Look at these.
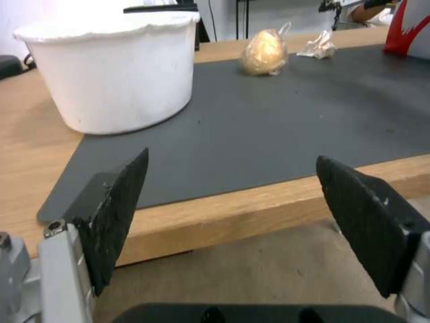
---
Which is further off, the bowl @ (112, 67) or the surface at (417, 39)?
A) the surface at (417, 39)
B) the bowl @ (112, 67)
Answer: A) the surface at (417, 39)
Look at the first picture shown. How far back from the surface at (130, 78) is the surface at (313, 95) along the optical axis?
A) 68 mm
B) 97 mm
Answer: B) 97 mm
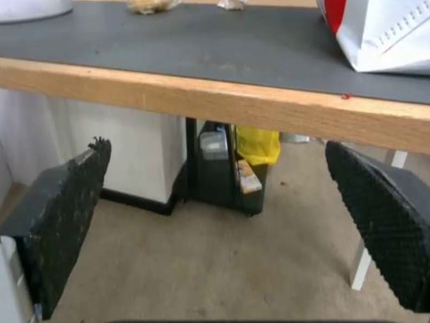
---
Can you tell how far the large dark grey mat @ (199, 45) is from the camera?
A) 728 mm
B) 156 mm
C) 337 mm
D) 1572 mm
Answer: C) 337 mm
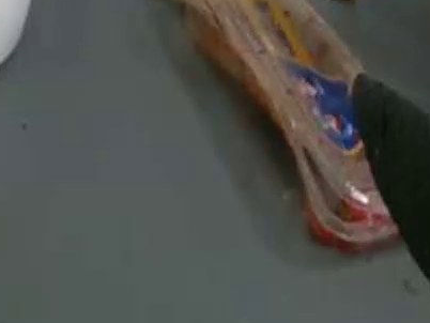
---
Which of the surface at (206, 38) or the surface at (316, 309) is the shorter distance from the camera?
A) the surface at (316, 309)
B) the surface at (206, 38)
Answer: A) the surface at (316, 309)
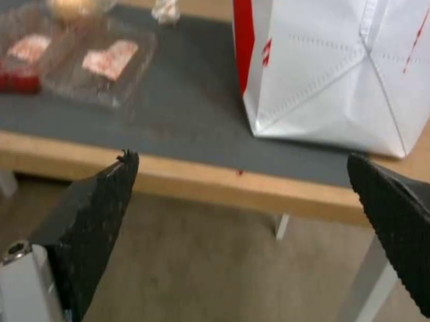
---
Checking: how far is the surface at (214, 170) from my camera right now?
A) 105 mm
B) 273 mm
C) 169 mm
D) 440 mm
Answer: B) 273 mm
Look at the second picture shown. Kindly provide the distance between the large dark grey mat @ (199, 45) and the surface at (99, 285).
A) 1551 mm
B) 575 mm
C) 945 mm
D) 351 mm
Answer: C) 945 mm
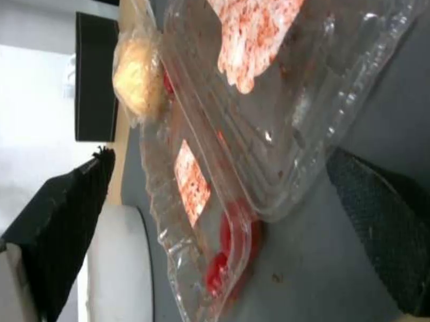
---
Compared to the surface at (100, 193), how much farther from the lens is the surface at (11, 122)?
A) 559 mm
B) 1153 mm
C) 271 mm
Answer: A) 559 mm
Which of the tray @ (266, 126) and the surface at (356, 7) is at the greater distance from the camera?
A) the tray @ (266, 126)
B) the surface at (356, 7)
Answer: A) the tray @ (266, 126)
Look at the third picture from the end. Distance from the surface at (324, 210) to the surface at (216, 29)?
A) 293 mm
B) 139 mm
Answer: B) 139 mm
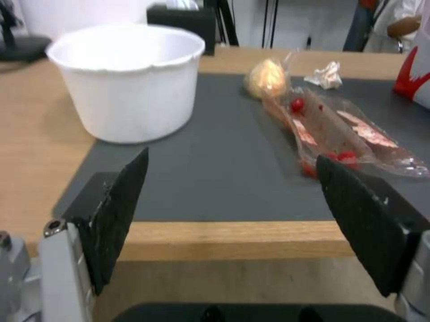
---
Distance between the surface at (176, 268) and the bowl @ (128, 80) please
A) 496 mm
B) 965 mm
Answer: B) 965 mm
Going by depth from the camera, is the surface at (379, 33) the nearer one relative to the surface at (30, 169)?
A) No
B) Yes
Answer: A) No
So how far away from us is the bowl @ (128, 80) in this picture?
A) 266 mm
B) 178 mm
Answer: A) 266 mm
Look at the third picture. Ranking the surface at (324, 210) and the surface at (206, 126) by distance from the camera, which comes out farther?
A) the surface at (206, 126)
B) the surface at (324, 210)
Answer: A) the surface at (206, 126)
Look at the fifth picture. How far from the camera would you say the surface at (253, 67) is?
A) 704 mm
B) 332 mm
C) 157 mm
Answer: C) 157 mm
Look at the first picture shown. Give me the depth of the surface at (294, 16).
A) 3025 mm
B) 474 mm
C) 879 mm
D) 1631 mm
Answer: A) 3025 mm
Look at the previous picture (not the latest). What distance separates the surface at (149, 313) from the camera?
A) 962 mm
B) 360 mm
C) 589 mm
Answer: B) 360 mm
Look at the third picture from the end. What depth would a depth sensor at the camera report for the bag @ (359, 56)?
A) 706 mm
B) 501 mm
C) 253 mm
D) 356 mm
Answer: C) 253 mm
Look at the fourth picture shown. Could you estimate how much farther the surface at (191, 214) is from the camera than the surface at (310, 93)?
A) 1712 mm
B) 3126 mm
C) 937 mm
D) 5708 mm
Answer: C) 937 mm
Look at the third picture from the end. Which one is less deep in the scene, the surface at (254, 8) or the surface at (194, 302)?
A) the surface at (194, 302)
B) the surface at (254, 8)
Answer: B) the surface at (254, 8)
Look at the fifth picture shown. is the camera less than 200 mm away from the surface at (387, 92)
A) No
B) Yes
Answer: B) Yes
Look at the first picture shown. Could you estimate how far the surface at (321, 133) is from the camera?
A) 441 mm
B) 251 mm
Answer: B) 251 mm
